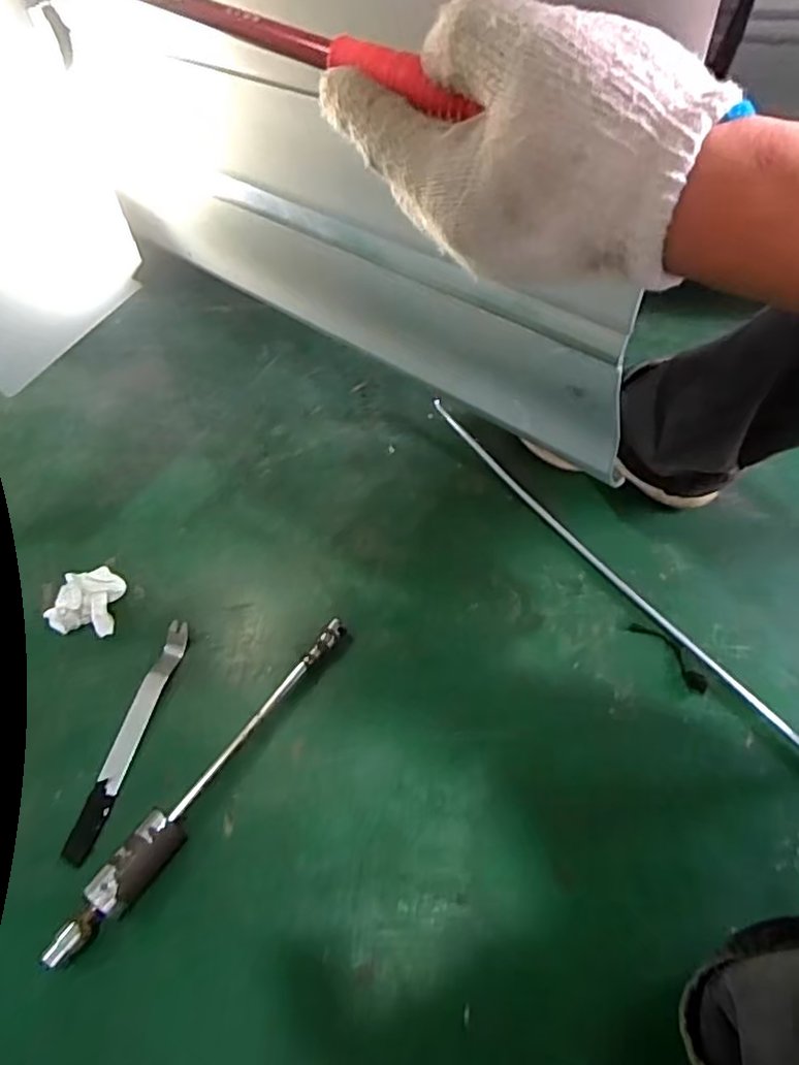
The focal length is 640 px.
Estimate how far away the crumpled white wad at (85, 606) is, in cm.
72.8
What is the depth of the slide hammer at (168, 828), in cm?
61.7
